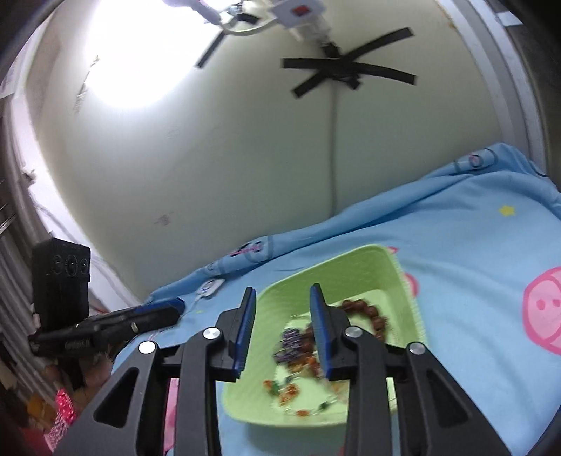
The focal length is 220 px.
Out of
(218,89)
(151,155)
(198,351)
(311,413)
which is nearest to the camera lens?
(198,351)

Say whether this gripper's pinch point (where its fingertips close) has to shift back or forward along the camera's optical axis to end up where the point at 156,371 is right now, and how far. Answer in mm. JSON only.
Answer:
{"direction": "back", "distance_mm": 74}

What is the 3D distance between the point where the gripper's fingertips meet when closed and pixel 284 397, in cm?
12.6

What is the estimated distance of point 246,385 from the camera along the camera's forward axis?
0.581 feet

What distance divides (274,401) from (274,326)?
97 mm

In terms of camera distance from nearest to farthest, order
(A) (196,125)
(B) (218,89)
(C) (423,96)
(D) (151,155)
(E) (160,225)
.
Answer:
(C) (423,96) < (B) (218,89) < (A) (196,125) < (D) (151,155) < (E) (160,225)

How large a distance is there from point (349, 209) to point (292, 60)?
258 millimetres

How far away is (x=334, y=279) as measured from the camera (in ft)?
0.80

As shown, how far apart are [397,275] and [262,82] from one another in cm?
32.8

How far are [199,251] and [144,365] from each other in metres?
0.49

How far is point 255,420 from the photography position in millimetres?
119

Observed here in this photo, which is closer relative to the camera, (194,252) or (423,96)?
(423,96)

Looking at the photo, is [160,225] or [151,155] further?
[160,225]

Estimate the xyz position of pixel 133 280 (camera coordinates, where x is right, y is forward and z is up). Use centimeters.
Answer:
(-60.8, 72.1, -16.8)

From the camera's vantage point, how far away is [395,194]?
0.960 feet

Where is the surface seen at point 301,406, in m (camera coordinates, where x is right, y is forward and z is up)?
(0.018, 0.158, -0.157)

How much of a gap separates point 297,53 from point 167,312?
14.53 inches

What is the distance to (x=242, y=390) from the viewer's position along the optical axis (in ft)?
0.56

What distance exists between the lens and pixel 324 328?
0.08 m

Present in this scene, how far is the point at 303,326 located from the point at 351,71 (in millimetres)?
361

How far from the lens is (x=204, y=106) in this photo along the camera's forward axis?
1.032 feet

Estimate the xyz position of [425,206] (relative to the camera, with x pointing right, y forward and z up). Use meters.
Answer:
(0.212, 0.266, 0.049)

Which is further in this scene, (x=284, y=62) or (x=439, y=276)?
(x=284, y=62)

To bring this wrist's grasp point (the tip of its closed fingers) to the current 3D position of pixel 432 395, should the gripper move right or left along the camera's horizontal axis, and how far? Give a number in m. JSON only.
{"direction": "right", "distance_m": 0.045}

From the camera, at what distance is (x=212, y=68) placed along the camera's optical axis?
272 mm

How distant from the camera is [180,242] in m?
0.52

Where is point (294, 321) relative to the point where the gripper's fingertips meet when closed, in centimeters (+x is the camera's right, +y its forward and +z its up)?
(1.5, 13.4, -6.8)
